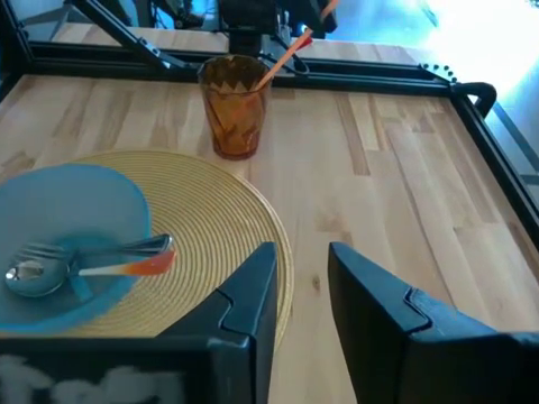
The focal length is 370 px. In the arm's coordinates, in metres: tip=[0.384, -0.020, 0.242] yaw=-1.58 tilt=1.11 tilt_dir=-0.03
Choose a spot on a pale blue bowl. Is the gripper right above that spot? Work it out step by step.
Pale blue bowl: pixel (53, 202)
Going straight down, the gripper lands: below the image
Gap right in the image ≈ -0.231 m
Gap up in the image ≈ 0.191 m
Image right, in the arm's axes = (cos(yaw), sin(yaw)) = (cos(-1.58), sin(-1.58)) = (-0.009, -1.000)
Image up, in the arm's axes = (-sin(yaw), cos(yaw)) = (1.000, -0.009)
Move = gap right × image right + gap up × image up = -0.231 × (-0.009, -1.000) + 0.191 × (1.000, -0.009) = (0.193, 0.229) m
New position = tip + move = (0.384, -0.020) + (0.193, 0.229) = (0.577, 0.209) m
Length of the move = √(0.193² + 0.229²) = 0.299 m
Lined up (within 0.02 m)? 0.299 ≥ 0.02, so no
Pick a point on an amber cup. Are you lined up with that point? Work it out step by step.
Amber cup: pixel (234, 103)
Going straight down, the gripper lands: below the image
Gap right in the image ≈ -0.053 m
Gap up in the image ≈ 0.305 m
Image right, in the arm's axes = (cos(yaw), sin(yaw)) = (cos(-1.58), sin(-1.58)) = (-0.009, -1.000)
Image up, in the arm's axes = (-sin(yaw), cos(yaw)) = (1.000, -0.009)
Move = gap right × image right + gap up × image up = -0.053 × (-0.009, -1.000) + 0.305 × (1.000, -0.009) = (0.305, 0.050) m
New position = tip + move = (0.384, -0.020) + (0.305, 0.050) = (0.689, 0.030) m
Length of the move = √(0.305² + 0.050²) = 0.309 m
Lined up (within 0.02 m)? 0.309 ≥ 0.02, so no
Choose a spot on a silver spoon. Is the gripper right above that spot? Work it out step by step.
Silver spoon: pixel (35, 277)
Going straight down, the gripper lands: below the image
Gap right in the image ≈ -0.228 m
Gap up in the image ≈ 0.119 m
Image right, in the arm's axes = (cos(yaw), sin(yaw)) = (cos(-1.58), sin(-1.58)) = (-0.009, -1.000)
Image up, in the arm's axes = (-sin(yaw), cos(yaw)) = (1.000, -0.009)
Move = gap right × image right + gap up × image up = -0.228 × (-0.009, -1.000) + 0.119 × (1.000, -0.009) = (0.121, 0.227) m
New position = tip + move = (0.384, -0.020) + (0.121, 0.227) = (0.505, 0.207) m
Length of the move = √(0.121² + 0.227²) = 0.257 m
Lined up (within 0.02 m)? 0.257 ≥ 0.02, so no
